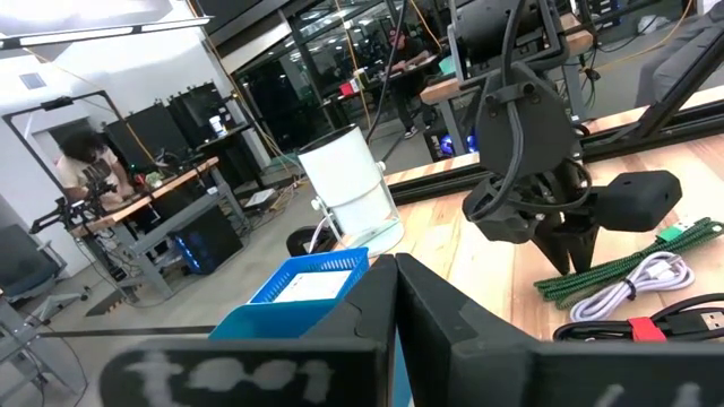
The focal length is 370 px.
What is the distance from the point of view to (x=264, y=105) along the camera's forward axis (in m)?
5.05

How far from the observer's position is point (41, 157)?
309.2 cm

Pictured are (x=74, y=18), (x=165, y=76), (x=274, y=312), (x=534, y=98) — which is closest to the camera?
(x=534, y=98)

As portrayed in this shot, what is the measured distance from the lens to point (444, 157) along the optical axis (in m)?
2.65

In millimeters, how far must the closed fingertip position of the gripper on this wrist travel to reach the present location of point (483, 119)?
192

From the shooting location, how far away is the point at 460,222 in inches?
22.24

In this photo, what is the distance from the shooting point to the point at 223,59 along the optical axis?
5.08m

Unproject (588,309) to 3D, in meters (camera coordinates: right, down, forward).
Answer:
(0.201, 0.091, 0.325)

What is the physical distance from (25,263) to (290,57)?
3664mm

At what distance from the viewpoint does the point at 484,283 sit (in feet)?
1.37

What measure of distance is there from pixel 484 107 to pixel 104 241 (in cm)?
364.5

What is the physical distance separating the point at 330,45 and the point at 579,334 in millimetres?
4767

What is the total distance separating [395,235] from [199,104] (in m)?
3.68

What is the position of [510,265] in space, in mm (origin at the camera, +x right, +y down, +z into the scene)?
(170, 66, 426)

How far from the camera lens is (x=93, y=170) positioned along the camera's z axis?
3.08 metres

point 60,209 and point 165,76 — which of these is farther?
point 165,76

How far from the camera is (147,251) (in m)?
2.95

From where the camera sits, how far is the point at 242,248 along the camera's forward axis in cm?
342.0

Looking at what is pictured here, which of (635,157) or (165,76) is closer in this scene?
(635,157)

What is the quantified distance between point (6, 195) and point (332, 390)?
4815 millimetres

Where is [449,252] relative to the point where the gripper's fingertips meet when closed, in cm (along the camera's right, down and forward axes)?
(10.7, 4.2, 39.5)

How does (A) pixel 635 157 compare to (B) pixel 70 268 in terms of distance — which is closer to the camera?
(A) pixel 635 157

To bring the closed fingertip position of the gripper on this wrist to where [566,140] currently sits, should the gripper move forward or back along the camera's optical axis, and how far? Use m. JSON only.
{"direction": "forward", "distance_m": 0.149}

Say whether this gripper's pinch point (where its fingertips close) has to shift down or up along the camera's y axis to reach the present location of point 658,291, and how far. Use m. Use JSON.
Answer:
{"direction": "down", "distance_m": 0.053}

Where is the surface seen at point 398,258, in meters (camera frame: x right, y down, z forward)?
(0.009, 0.014, 0.101)

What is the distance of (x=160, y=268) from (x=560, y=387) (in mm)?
3815

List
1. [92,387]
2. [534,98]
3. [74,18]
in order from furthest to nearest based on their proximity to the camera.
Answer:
[74,18]
[92,387]
[534,98]
